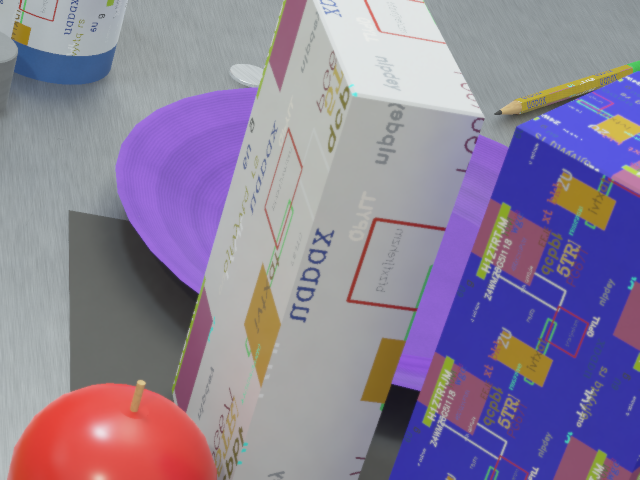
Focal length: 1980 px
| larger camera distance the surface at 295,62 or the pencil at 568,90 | The pencil at 568,90. |
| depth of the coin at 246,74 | 0.97 m. |
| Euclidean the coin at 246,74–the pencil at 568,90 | 0.19 m. |
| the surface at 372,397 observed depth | 0.62 m. |
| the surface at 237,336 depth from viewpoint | 0.64 m. |
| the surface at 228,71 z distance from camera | 0.97 m. |
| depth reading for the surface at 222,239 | 0.68 m. |
